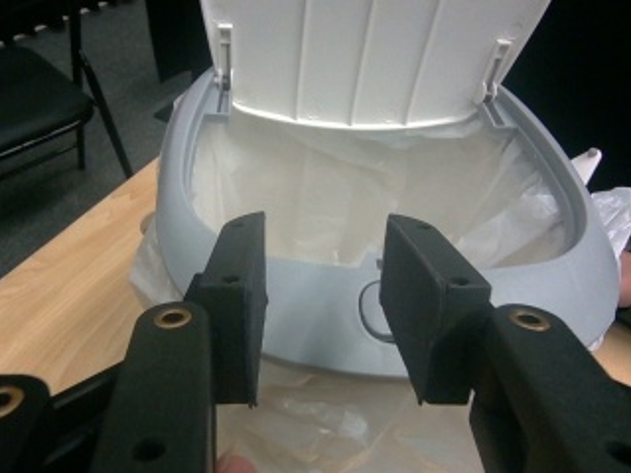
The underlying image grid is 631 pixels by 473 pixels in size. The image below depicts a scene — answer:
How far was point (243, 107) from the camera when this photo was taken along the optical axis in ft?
0.79

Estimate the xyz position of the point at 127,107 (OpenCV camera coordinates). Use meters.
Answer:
(-0.737, -0.505, 1.621)

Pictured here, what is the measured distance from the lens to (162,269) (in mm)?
153

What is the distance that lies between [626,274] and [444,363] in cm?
41.4

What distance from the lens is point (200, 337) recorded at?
2.56 inches

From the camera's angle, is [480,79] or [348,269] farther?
[480,79]

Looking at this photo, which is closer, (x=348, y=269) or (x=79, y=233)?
(x=348, y=269)

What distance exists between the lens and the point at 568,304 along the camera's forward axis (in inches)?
6.01

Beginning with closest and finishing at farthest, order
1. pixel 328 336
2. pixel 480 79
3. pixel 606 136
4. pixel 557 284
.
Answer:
pixel 328 336 → pixel 557 284 → pixel 480 79 → pixel 606 136

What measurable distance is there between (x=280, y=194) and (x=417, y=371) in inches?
9.81

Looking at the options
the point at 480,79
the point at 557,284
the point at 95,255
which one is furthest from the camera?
the point at 95,255

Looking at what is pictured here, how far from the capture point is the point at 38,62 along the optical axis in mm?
986

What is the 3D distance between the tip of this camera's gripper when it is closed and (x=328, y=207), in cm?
22.7

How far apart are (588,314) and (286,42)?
177 millimetres

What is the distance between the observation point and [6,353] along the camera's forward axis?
0.36 metres

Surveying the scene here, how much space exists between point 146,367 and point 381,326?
90 millimetres

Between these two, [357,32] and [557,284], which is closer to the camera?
[557,284]

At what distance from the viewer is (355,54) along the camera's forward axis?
8.86 inches

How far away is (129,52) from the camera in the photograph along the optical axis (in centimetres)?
191.0

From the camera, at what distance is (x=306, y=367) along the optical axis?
130 millimetres

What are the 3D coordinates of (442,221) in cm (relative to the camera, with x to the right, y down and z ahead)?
(8.8, -1.0, 30.5)

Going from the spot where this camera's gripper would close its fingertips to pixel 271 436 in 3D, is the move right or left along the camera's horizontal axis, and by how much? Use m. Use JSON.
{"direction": "left", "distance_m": 0.019}

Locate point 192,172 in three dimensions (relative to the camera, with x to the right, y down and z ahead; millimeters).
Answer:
(-53, -28, 181)

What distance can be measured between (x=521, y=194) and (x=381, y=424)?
13.5cm

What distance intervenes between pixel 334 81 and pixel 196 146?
0.288ft

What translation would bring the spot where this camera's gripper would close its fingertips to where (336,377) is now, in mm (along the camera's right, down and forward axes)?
(5, 36, 18)

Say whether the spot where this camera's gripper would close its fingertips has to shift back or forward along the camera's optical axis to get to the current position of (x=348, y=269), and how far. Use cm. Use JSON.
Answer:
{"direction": "forward", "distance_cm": 3.2}
